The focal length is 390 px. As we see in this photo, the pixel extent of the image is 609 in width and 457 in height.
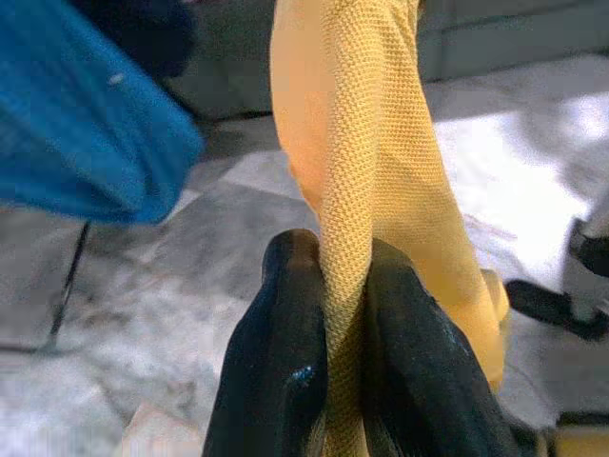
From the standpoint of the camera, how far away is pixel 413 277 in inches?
2.66

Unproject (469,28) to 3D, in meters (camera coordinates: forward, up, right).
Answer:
(0.861, 0.449, 0.366)

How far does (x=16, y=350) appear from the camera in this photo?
3.005 ft

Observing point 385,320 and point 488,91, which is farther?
point 488,91

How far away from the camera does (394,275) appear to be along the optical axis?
6.7 centimetres

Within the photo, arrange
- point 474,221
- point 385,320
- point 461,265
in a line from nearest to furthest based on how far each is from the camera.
1. point 385,320
2. point 461,265
3. point 474,221

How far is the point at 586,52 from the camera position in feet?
3.178

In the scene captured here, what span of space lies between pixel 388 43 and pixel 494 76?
1128mm

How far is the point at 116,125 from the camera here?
0.681m

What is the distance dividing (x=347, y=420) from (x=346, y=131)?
2.07 inches

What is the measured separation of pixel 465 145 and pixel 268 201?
0.521 m

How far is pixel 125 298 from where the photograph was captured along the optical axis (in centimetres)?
101.4

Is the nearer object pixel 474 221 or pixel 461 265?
pixel 461 265

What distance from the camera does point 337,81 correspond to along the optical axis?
7.2 cm

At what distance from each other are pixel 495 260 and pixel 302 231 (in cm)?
85.6

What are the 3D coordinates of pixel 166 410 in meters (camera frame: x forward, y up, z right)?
(0.869, -0.417, -0.318)

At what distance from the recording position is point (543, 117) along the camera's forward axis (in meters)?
0.953

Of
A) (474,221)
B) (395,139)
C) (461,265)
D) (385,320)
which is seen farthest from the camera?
(474,221)

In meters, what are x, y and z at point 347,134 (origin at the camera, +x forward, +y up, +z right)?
(0.070, 0.017, 0.007)

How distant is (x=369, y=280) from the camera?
69 mm

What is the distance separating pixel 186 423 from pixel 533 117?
110.0cm

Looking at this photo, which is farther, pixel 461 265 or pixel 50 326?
pixel 50 326

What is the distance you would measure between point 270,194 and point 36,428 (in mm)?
810
